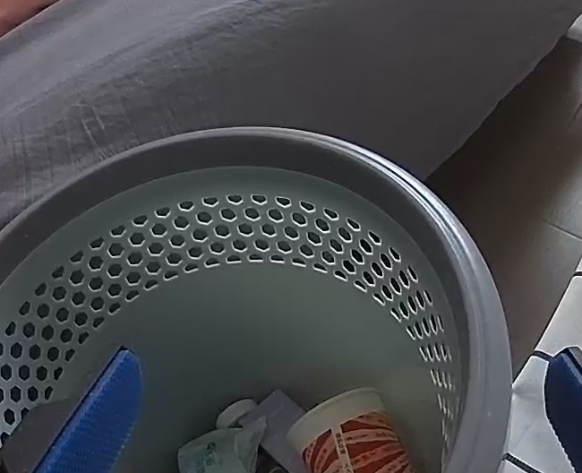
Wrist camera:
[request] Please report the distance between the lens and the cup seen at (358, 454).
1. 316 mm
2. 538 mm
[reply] 1
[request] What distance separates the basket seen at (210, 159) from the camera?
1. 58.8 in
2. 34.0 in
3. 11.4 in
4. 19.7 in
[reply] 3
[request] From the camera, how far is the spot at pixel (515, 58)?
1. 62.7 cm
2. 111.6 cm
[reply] 1
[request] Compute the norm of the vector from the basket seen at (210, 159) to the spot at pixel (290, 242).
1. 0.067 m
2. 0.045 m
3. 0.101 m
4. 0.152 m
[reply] 1
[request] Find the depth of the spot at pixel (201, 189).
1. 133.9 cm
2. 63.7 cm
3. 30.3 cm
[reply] 3
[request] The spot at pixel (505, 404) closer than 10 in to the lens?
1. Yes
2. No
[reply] 1
